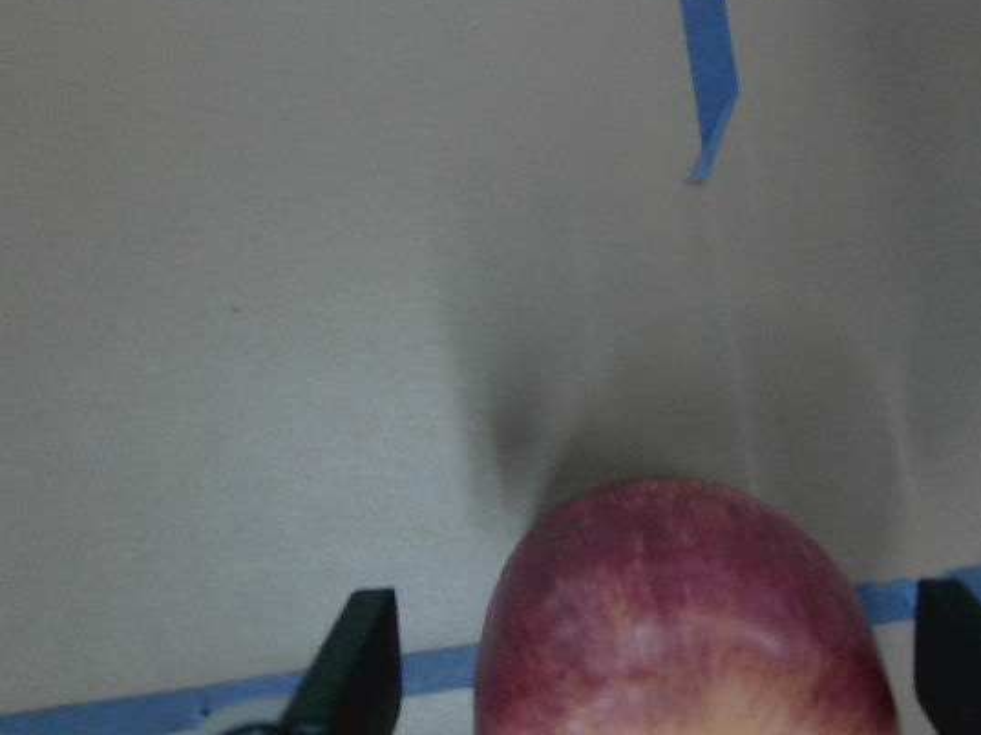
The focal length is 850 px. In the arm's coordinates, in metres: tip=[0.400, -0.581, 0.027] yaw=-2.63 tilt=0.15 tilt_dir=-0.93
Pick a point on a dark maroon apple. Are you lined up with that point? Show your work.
Dark maroon apple: at (664, 606)
Where the gripper would land: (651, 604)
Gap right in the image ≈ 0.001 m
Gap up in the image ≈ 0.008 m
Image right, in the arm's axes = (cos(yaw), sin(yaw)) = (cos(-2.63), sin(-2.63)) = (-0.872, -0.490)
Image up, in the arm's axes = (-sin(yaw), cos(yaw)) = (0.490, -0.872)
Move = gap right · image right + gap up · image up = 0.001 · (-0.872, -0.490) + 0.008 · (0.490, -0.872) = (0.003, -0.007) m
Goal = tip + move = (0.400, -0.581) + (0.003, -0.007) = (0.403, -0.588) m
Distance to move = √(0.003² + (-0.007)²) = 0.008 m
Lined up (within 0.02 m)? 0.008 < 0.02, so yes
